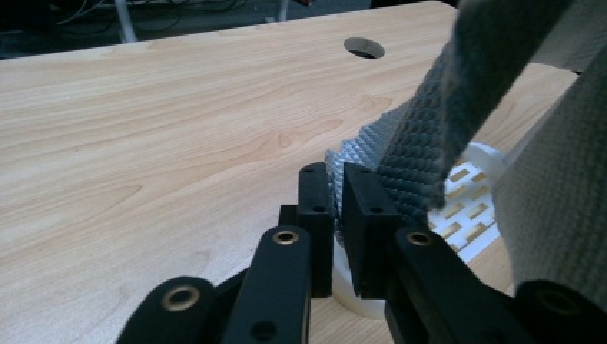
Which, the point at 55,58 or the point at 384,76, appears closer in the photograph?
the point at 55,58

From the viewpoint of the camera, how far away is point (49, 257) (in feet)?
0.526

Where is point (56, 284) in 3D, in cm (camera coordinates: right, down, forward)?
(-12.2, 5.5, 15.3)

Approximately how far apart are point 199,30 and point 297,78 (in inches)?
58.27

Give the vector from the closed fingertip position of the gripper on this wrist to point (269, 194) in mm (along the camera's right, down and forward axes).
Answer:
(-32, 7, 94)

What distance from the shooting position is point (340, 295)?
0.163 meters

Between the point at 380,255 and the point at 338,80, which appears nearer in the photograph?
the point at 380,255

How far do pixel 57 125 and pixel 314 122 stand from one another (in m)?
0.188

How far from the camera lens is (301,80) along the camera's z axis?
298mm

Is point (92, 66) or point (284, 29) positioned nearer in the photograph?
point (92, 66)

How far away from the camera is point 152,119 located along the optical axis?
0.771 ft

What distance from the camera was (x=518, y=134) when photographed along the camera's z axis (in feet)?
0.975

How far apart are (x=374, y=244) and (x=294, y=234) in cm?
2.1

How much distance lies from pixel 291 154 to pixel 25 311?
170 mm

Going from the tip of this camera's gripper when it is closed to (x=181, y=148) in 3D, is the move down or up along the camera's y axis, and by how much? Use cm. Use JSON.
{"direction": "up", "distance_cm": 2.5}

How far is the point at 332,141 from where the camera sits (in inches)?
9.87

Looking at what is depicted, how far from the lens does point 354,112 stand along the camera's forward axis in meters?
0.279

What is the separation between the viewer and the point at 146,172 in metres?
0.203

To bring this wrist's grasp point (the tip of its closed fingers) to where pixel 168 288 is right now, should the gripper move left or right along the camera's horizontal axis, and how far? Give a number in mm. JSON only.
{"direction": "left", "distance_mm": 35}

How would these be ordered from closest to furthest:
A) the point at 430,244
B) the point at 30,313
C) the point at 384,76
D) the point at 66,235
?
the point at 430,244
the point at 30,313
the point at 66,235
the point at 384,76

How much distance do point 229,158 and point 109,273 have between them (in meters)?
0.100

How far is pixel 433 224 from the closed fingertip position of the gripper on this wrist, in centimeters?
11.3

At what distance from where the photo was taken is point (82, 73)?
0.841 ft

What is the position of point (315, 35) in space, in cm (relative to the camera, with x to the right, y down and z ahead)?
(1.4, -16.1, 36.5)

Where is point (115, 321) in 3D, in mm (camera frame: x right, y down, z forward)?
(-89, 71, 146)

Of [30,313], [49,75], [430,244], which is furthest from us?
[49,75]

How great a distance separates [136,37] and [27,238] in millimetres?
1544
